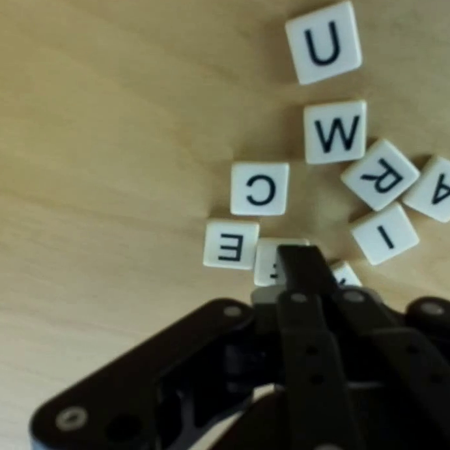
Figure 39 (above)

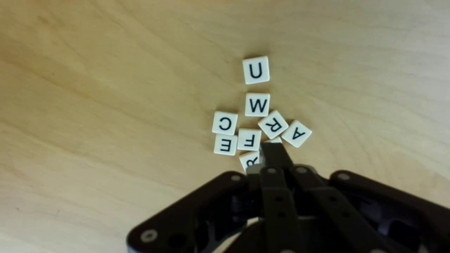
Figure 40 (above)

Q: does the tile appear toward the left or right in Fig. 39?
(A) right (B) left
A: A
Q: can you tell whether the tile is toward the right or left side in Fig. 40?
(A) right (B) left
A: A
